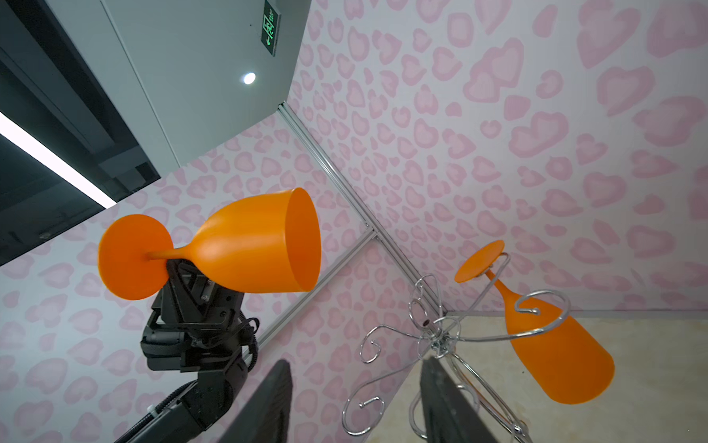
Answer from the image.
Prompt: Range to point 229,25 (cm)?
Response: I'd estimate 186.3 cm.

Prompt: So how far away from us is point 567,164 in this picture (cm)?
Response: About 47.5 cm from the camera.

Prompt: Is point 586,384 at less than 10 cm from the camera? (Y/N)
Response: N

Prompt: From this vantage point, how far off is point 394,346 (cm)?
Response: It's about 93.5 cm away.

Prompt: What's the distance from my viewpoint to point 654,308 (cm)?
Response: Around 49.7 cm.

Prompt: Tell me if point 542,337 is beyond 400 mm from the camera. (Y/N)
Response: N

